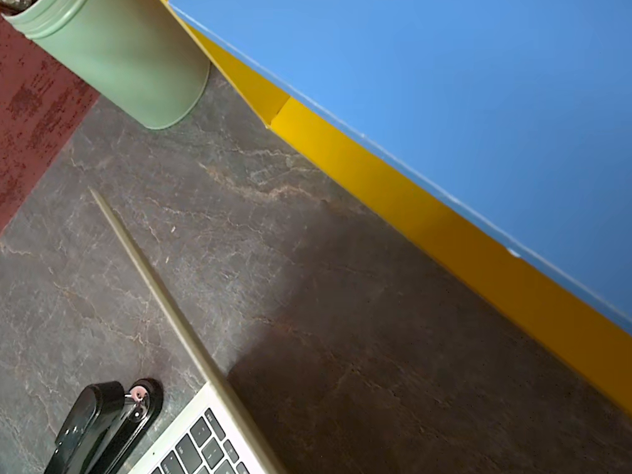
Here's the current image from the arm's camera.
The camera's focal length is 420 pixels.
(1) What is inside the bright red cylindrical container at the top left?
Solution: The cylindrical container at the top left is pale green rather than bright red, and its contents are barely visible.
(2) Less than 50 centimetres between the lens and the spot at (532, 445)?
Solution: yes
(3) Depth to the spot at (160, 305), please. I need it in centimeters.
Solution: Maybe 38.4 centimetres.
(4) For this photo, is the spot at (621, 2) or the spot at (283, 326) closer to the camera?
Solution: The spot at (621, 2) is closest.
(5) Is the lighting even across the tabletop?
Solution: No, part of the tabletop lies in a dark shadow while other areas are more brightly lit.
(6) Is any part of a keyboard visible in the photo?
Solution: Yes, some dark keys of a keyboard are visible at the bottom of the photo.
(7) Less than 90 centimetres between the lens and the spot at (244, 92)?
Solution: yes
